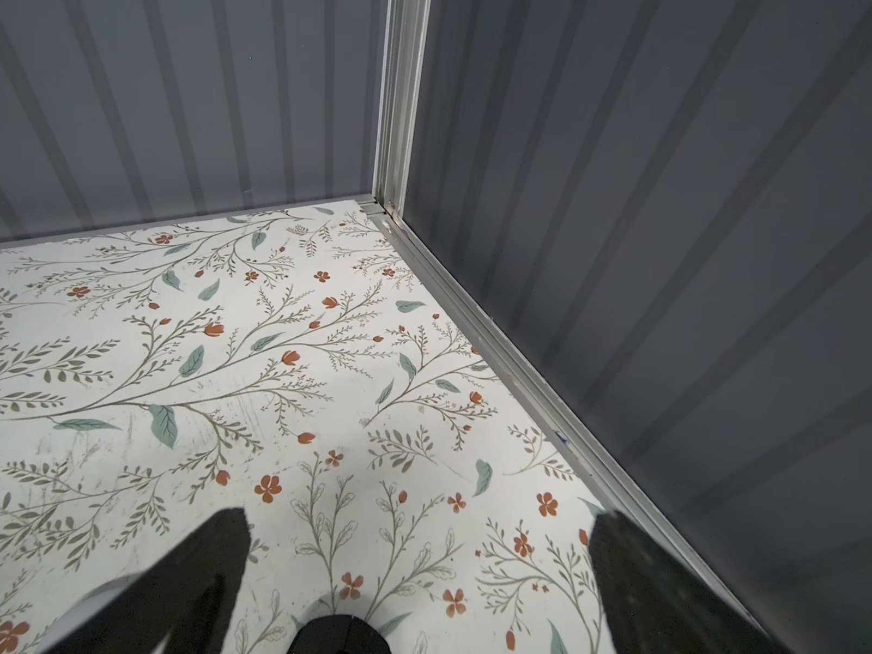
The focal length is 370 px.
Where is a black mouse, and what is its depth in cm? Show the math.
Location: (343, 632)
Endpoints: (296, 634), (380, 634)
Size in pixels = 380 - 296 = 84 px
Actual size ≈ 4.3 cm
Depth = focal length · actual size / size in pixels = 370 · 4.3 / 84 = 18.9 cm
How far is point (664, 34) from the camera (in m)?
0.241
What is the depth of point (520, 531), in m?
0.256
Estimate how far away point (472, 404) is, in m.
0.322
